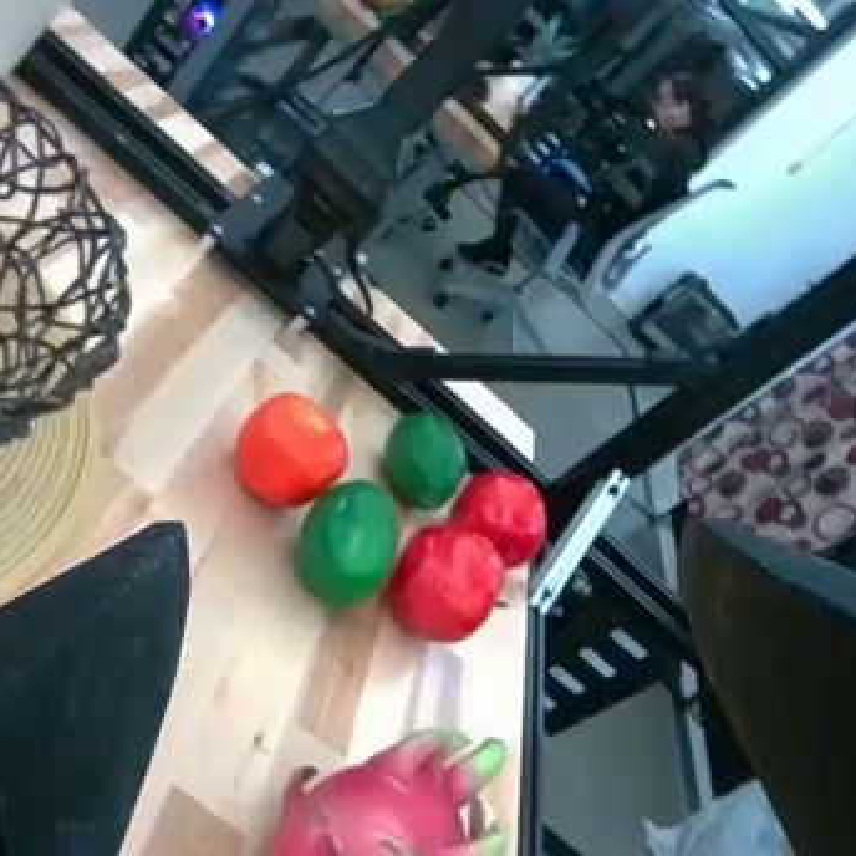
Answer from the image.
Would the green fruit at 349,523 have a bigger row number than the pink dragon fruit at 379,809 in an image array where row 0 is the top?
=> no
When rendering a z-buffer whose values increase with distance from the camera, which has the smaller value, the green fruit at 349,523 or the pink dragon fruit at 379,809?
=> the pink dragon fruit
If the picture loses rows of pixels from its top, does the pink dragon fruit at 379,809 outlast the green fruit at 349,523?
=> yes
